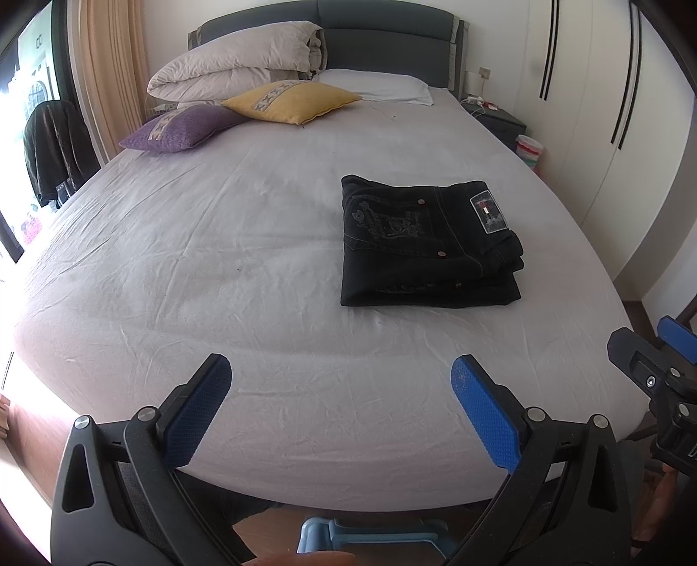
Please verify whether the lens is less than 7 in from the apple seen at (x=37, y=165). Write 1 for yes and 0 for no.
I can't tell, because I don't see any apple.
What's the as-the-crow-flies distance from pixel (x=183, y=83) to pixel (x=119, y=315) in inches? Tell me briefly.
About 71.4 in.
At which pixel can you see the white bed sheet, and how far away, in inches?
(x=218, y=261), 14.7 in
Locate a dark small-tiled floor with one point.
I can't answer that: there isn't a dark small-tiled floor in the photo.
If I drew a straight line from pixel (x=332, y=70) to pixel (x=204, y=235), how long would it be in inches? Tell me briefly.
Approximately 69.6 in.
